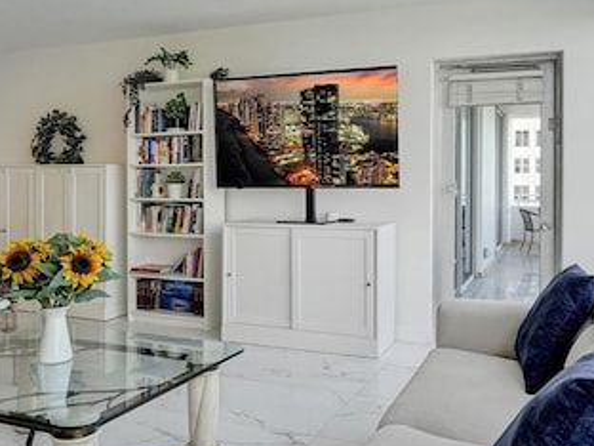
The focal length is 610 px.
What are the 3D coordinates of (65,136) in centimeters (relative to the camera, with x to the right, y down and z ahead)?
(-212, -81, 564)

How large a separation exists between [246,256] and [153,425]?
1724 millimetres

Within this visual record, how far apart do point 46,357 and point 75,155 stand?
3.43 m

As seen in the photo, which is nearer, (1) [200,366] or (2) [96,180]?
(1) [200,366]

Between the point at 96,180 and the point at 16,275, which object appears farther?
the point at 96,180

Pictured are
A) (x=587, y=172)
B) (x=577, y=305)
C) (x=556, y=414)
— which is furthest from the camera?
(x=587, y=172)

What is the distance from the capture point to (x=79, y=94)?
569 centimetres

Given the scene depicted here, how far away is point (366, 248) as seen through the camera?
13.7 ft

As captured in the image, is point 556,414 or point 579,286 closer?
point 556,414

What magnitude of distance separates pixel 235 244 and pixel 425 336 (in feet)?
5.08

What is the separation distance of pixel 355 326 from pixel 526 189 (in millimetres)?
1706

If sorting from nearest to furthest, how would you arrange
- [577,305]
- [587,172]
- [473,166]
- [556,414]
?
[556,414]
[577,305]
[587,172]
[473,166]

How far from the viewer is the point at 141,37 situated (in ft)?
17.4

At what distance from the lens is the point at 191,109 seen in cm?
496

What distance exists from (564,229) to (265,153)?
7.29 ft

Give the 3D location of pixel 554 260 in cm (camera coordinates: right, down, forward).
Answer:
(181, 25, 424)

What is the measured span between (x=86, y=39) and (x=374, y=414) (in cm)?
413

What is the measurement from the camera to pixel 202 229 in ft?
16.2

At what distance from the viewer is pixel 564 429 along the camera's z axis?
106 cm

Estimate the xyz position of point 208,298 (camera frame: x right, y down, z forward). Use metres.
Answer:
(-0.70, 0.58, 4.94)

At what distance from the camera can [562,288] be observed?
2253mm

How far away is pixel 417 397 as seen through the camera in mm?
2140

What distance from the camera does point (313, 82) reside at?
14.7 feet
